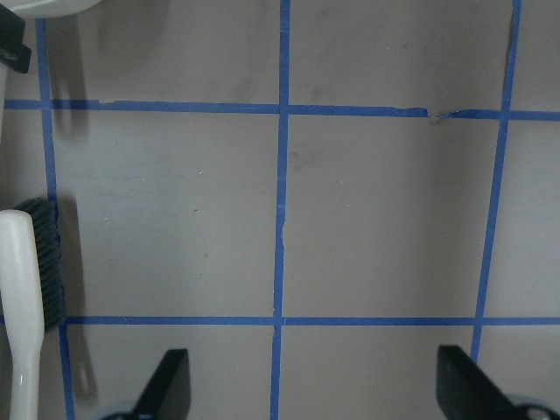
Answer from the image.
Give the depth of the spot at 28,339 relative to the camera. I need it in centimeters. 40.1 cm
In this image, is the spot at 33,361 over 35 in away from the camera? No
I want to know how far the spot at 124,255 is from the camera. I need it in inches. 17.7 in
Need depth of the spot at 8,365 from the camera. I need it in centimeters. 47.0 cm
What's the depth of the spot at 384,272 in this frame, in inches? 18.4 in
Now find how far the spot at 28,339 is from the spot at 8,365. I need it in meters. 0.109 m
